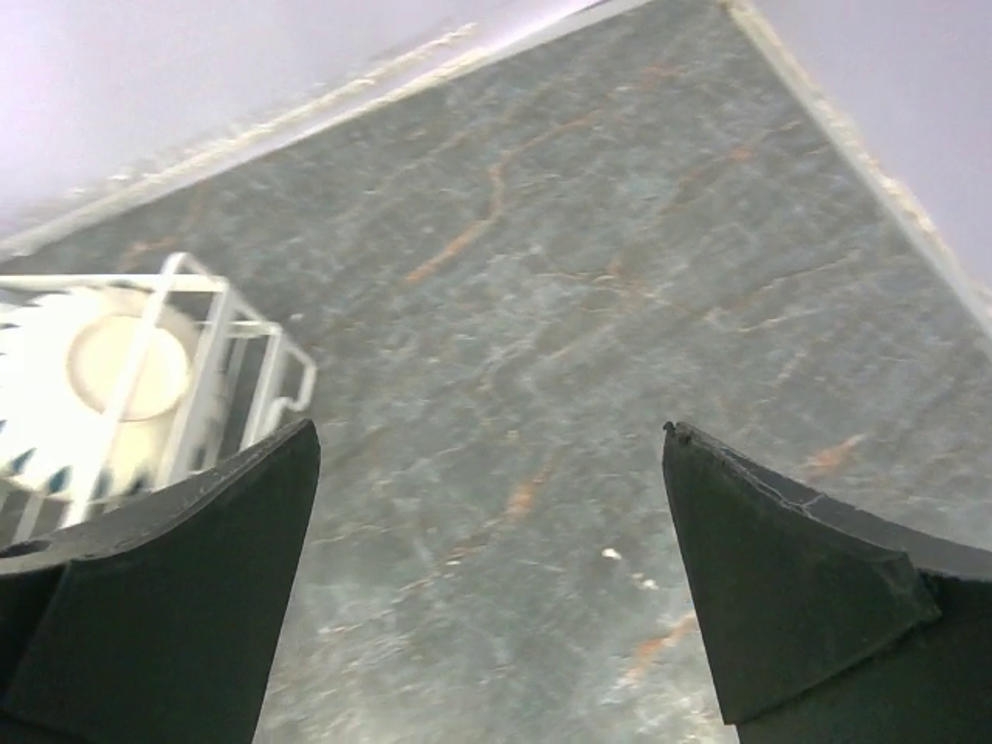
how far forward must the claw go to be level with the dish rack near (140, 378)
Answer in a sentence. The along-axis distance from the fingertips to the dish rack near (140, 378) works out to 9.7 centimeters.
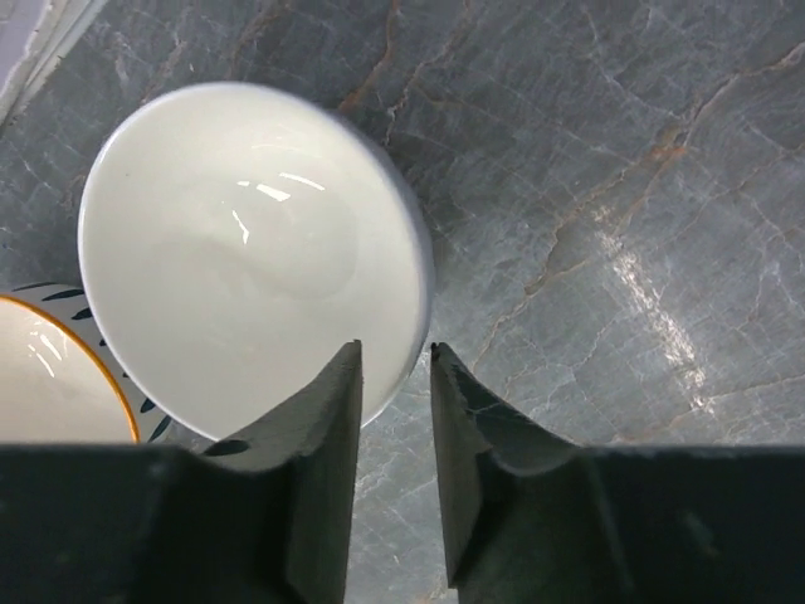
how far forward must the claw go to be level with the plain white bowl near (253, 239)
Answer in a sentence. The along-axis distance from the fingertips to the plain white bowl near (253, 239) works out to 5.5 centimeters.
